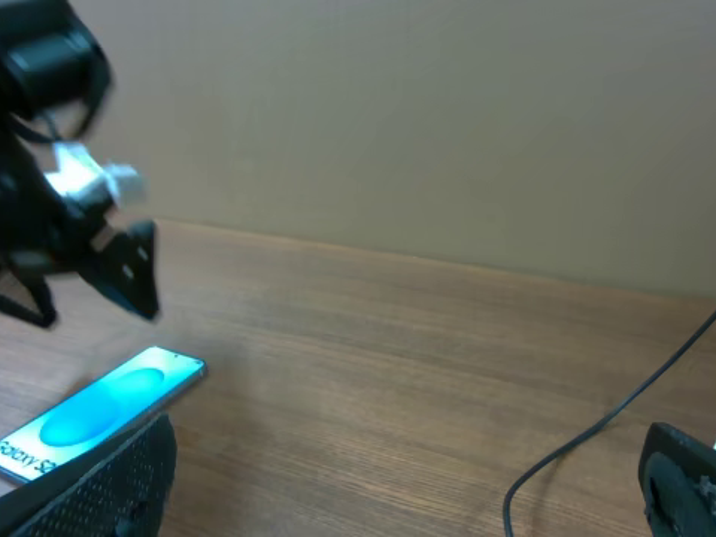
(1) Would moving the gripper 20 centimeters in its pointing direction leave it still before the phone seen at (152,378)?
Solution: Yes
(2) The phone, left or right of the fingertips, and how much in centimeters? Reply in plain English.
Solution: Something like 21.0 centimeters to the left.
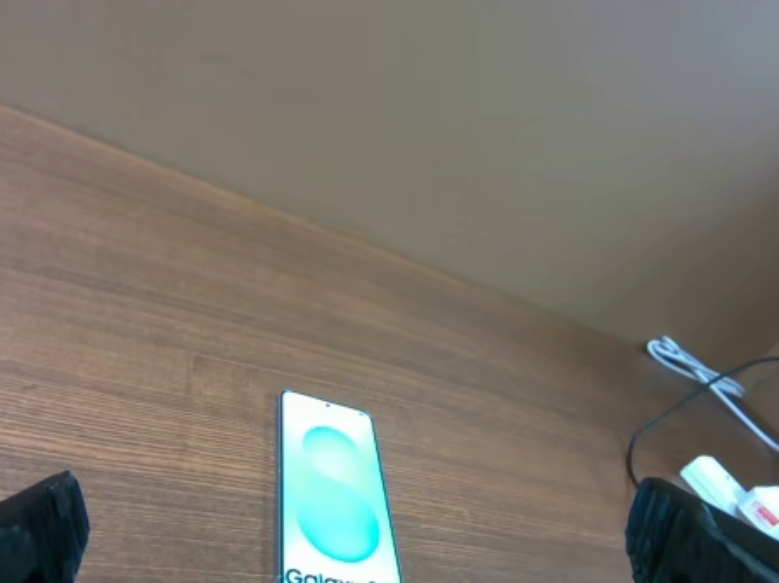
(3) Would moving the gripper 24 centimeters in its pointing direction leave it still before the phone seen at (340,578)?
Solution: No
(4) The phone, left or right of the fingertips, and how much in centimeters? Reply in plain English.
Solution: Something like 1.2 centimeters to the left.
